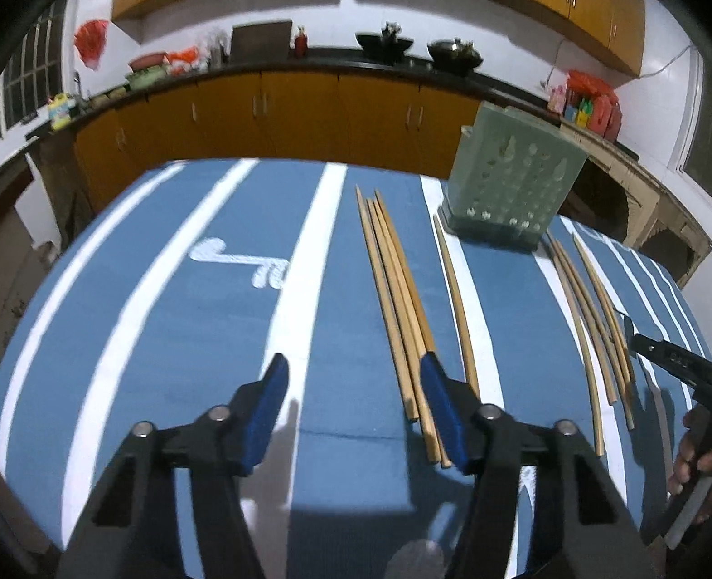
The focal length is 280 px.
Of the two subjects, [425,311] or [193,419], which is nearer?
[193,419]

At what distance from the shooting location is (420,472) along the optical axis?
0.416 ft

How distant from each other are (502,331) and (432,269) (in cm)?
8.2

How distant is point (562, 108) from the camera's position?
1217 mm

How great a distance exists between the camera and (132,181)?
111.7 cm

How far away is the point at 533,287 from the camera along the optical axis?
0.793 feet

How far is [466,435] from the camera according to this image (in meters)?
0.068

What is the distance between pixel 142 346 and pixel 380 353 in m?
0.171

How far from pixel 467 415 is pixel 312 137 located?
1459mm

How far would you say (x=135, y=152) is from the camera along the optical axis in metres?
1.067

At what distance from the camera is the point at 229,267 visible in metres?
0.215

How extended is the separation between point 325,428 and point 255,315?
92 millimetres

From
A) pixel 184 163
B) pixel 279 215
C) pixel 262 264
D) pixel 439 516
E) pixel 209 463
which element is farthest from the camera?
pixel 184 163

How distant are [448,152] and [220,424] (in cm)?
150.2

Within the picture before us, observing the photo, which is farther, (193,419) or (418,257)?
(418,257)

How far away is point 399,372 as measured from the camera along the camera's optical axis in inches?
6.57

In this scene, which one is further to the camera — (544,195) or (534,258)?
(534,258)

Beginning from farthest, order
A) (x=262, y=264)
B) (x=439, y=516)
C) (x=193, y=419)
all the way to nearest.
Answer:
(x=262, y=264) > (x=193, y=419) > (x=439, y=516)

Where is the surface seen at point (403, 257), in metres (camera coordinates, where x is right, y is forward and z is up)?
(0.041, 0.240, 0.028)

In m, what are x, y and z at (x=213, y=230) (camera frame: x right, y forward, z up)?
(-0.141, 0.246, 0.058)

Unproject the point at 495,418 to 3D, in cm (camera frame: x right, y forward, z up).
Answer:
(4.2, 7.0, -3.9)

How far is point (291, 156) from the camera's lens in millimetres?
1342

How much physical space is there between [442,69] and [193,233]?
5.202ft
